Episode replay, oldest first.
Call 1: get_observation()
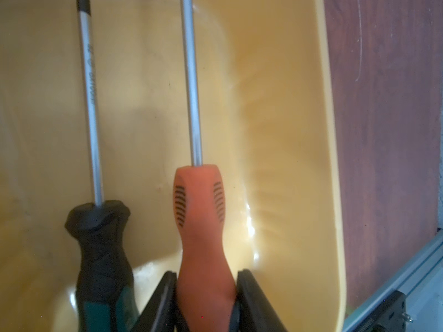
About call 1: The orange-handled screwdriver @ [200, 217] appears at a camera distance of 0.08 m.
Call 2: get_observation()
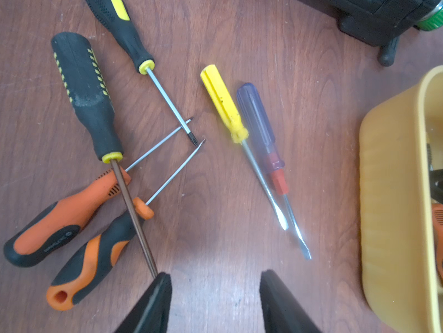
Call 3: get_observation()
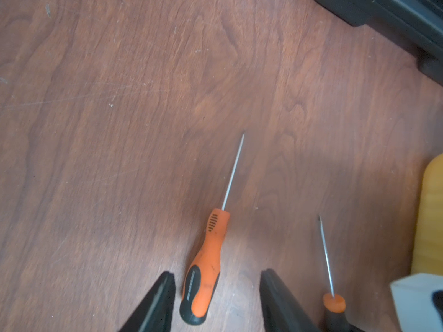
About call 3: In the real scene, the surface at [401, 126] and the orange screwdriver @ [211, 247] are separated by 0.26 m, point to point.
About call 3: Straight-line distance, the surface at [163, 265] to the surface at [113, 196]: 0.07 m.
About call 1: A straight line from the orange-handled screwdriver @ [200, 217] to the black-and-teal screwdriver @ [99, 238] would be 0.05 m long.
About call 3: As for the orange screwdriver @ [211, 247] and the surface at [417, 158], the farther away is the surface at [417, 158].
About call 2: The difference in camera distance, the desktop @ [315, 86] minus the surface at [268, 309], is 0.14 m.
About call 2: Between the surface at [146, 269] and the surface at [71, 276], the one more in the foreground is the surface at [71, 276].
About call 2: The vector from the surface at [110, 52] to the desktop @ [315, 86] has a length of 0.21 m.
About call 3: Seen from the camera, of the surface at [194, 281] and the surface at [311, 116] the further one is the surface at [311, 116].
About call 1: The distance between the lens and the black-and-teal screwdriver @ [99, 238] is 0.09 m.
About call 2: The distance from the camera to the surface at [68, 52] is 0.13 m.
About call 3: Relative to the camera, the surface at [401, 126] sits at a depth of 0.22 m.
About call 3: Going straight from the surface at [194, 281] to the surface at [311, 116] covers 0.18 m.
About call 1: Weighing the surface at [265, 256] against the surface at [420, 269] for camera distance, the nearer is the surface at [265, 256].
